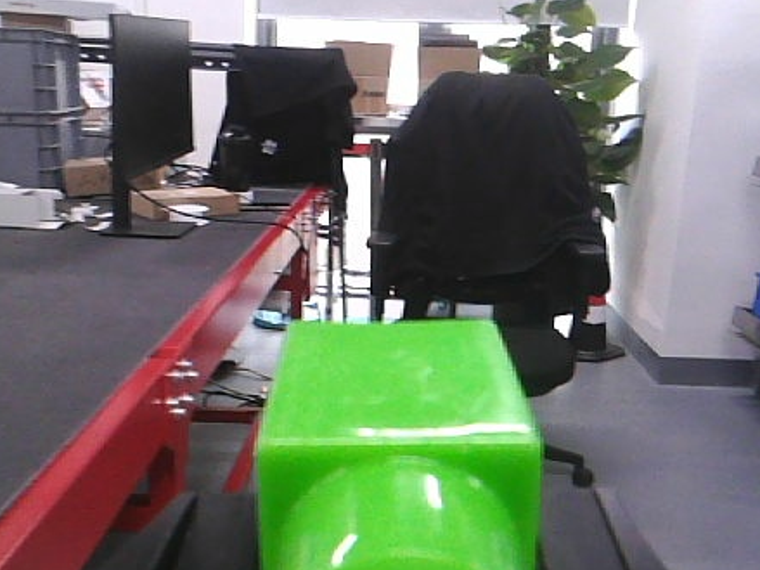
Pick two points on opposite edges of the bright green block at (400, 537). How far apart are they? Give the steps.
True span: about 2.9 cm
Opposite edges: (259, 539), (541, 537)
Apparent span = sqrt((541 - 259)^2 + (539 - 537)^2) = 282 px
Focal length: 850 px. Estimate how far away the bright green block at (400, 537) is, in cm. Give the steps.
Depth = focal length * true span / apparent span = 850 * 2.9 / 282 = 8.7 cm
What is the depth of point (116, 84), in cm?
149.3
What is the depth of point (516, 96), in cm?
227.3
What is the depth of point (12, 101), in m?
2.188
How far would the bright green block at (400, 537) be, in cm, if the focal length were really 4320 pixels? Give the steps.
Depth = focal length * true span / apparent span = 4320 * 2.9 / 282 = 44.4 cm
